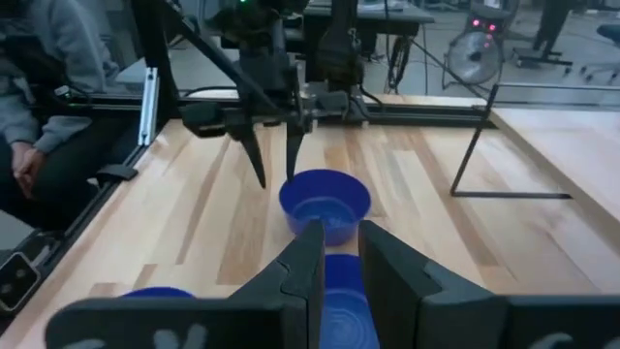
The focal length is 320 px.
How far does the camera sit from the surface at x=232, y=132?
approx. 35.1 centimeters
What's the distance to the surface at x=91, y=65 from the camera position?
approx. 71.1 centimeters
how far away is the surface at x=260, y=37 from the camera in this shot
approx. 32.8 centimeters
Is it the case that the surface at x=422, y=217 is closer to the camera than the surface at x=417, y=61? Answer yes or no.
yes
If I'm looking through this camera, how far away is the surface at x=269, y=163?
approx. 55.1 centimeters
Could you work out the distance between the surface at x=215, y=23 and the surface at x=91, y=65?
approx. 59.1 centimeters
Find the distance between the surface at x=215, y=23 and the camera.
approx. 29.8 centimeters
